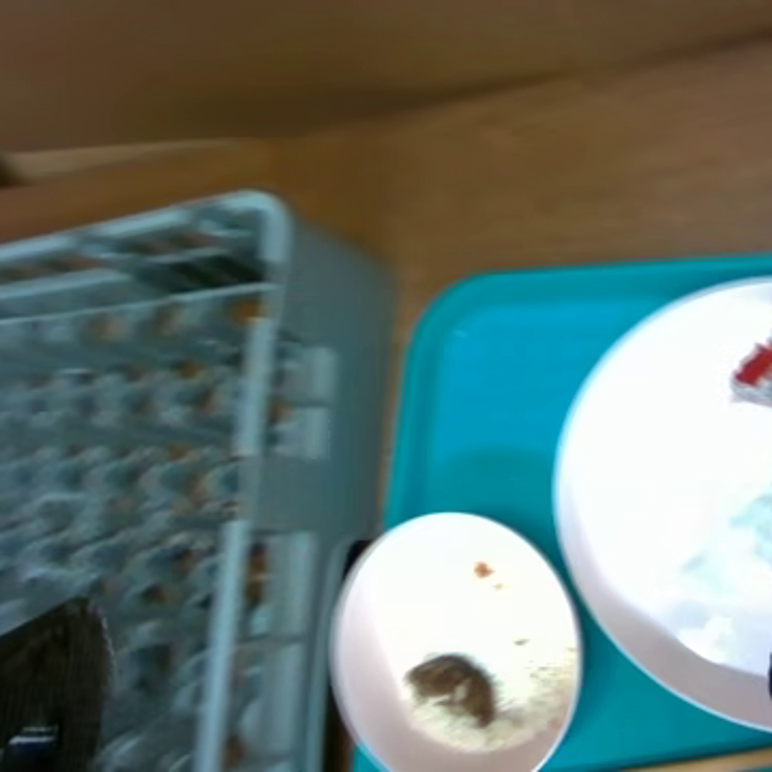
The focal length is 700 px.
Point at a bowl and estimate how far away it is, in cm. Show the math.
Location: (455, 590)
Endpoints: (331, 642), (577, 642)
Apparent size = 577 - 331 = 246 px
Actual size ≈ 11.5 cm
Depth = focal length · actual size / apparent size = 700 · 11.5 / 246 = 32.7 cm
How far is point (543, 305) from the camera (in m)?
0.375
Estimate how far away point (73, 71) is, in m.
0.458
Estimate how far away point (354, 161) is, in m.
0.469
